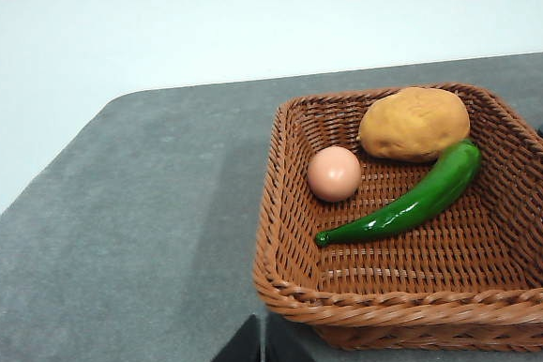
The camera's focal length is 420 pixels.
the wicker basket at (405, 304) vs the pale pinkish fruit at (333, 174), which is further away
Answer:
the pale pinkish fruit
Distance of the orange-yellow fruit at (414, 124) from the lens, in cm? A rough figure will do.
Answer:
36 centimeters
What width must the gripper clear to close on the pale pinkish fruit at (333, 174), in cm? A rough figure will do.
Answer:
4 centimeters
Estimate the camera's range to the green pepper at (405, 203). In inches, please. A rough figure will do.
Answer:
12 inches
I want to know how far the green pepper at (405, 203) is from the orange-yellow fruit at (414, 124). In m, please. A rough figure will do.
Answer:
0.09 meters
